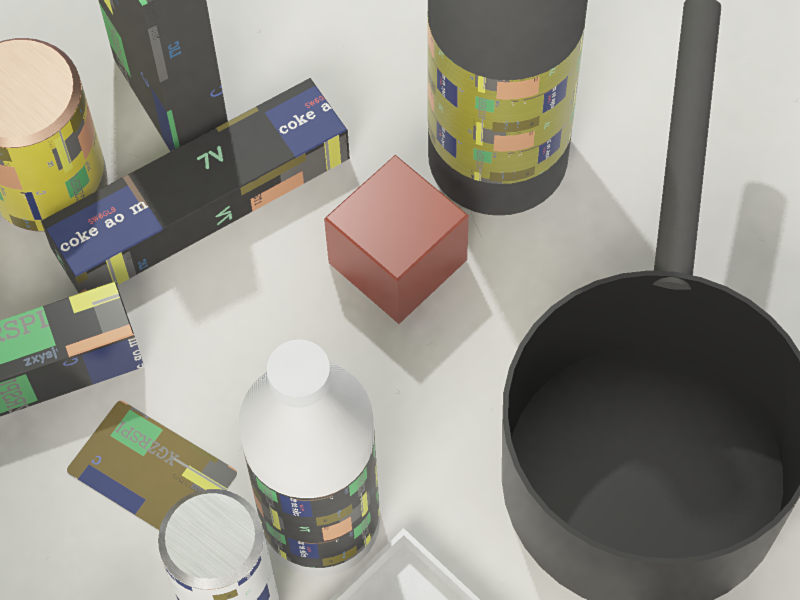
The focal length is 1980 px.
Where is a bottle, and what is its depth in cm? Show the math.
Location: (311, 460)
Opposite edges: (246, 463), (375, 452)
Size in pixels = sqrt((375 - 246)^2 + (463 - 452)^2) = 129 px
Actual size: about 6.6 cm
Distance from the camera = focal length * actual size / size in pixels = 1980 * 6.6 / 129 = 101.3 cm
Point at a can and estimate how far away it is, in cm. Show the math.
Location: (216, 549)
Opposite edges: (163, 562), (265, 539)
Size in pixels = sqrt((265 - 163)^2 + (562 - 539)^2) = 105 px
Actual size: about 5.2 cm
Distance from the camera = focal length * actual size / size in pixels = 1980 * 5.2 / 105 = 98.1 cm
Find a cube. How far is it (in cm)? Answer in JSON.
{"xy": [397, 238], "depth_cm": 114.8}
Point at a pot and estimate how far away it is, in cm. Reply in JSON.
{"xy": [656, 404], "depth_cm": 116.0}
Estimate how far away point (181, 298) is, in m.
1.199
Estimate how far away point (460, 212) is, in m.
1.155
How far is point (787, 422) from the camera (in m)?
1.119
